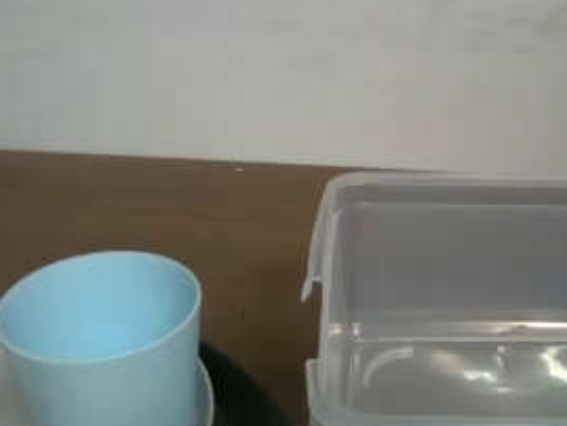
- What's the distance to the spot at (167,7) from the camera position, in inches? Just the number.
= 23.4
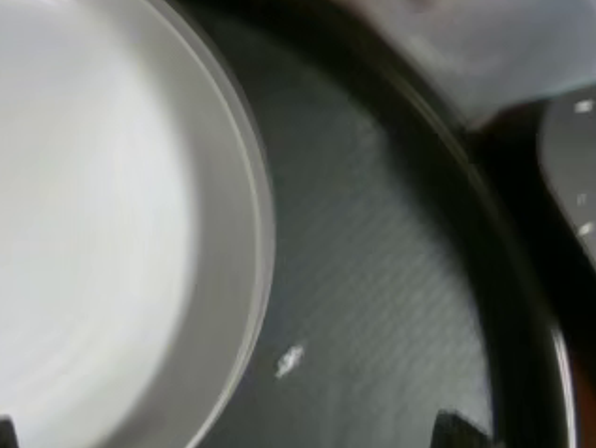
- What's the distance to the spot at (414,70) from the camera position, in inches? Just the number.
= 8.8
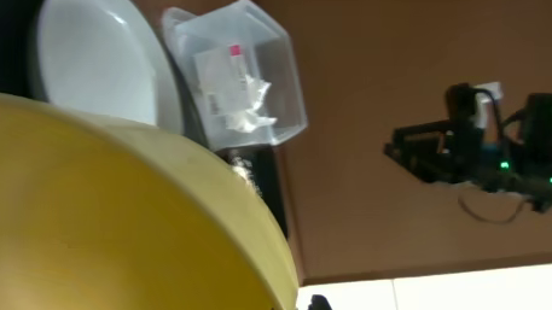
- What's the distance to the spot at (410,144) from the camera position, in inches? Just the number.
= 18.5
